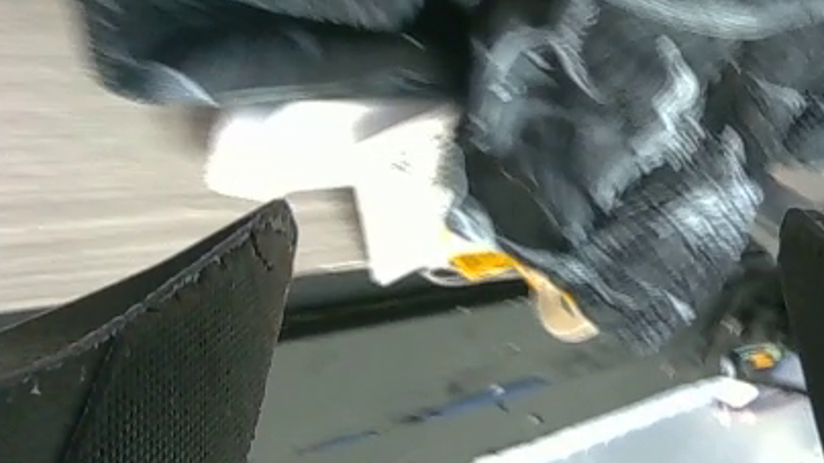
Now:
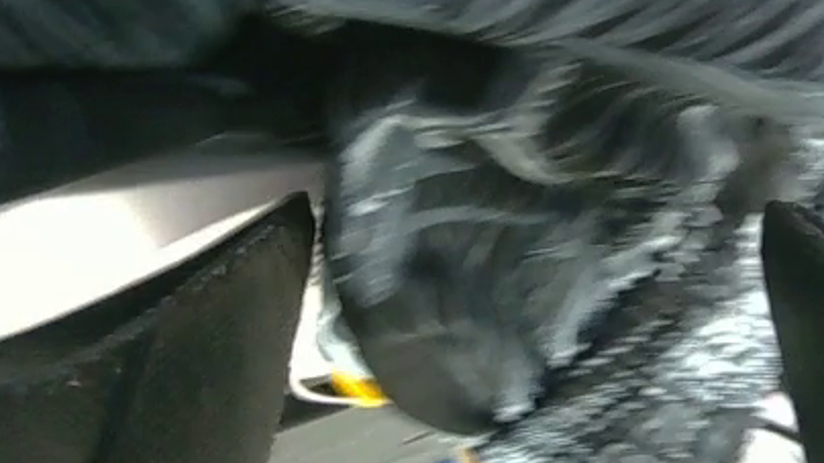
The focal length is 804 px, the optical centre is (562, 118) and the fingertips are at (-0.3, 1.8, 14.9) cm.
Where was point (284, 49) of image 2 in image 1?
[440, 25]
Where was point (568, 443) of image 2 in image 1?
[610, 262]
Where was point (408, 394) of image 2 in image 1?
[513, 225]
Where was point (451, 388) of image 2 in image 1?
[541, 217]
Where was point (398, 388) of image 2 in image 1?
[507, 221]
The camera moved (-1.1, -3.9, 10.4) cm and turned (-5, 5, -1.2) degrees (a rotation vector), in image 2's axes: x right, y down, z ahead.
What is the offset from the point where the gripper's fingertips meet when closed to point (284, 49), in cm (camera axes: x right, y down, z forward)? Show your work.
Match in image 1: (440, 25)
Lens distortion: small
Without the rotation = (440, 25) rotated by (5, -5, 1.2) degrees = (368, -53)
Disparity in y = -53 - 49 = -102 px
Pixels from centre = -53 - 118 = -171 px
Depth = (focal length · move down - pixels from centre · move ahead) / disparity = (804 · (-3.9) - (-171) · 10.4) / (-102) = (-3135.6 - (-1778.4)) / (-102) = -1357.2 / (-102) = 13.3 cm
Right of the camera = (x - centre x) · depth / focal length = (284 - 562) · 13.3 / 804 = -4.6 cm
Down from the camera = (y - centre y) · depth / focal length = (49 - 118) · 13.3 / 804 = -1.1 cm
From the fingertips = (right, down, depth) - fingertips = (-4.6, -1.1, 13.3) - (-0.3, 1.8, 14.9) = (-4.3, -2.9, -1.6) cm
Between the fingers? no
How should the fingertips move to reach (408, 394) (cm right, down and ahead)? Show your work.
Match in image 1: (513, 225)
Lens distortion: small
Without the rotation = (513, 225) rotated by (5, -5, 1.2) degrees = (441, 153)
Disparity in y = 153 - 394 = -241 px
Pixels from centre = 153 - 118 = 35 px
Depth = (focal length · move down - pixels from centre · move ahead) / disparity = (804 · (-3.9) - 35 · 10.4) / (-241) = (-3135.6 - 364) / (-241) = -3499.6 / (-241) = 14.5 cm
Right of the camera = (x - centre x) · depth / focal length = (408 - 562) · 14.5 / 804 = -2.8 cm
Down from the camera = (y - centre y) · depth / focal length = (394 - 118) · 14.5 / 804 = 5.0 cm
From the fingertips = (right, down, depth) - fingertips = (-2.8, 5.0, 14.5) - (-0.3, 1.8, 14.9) = (-2.5, 3.2, -0.4) cm
Between the fingers? maybe
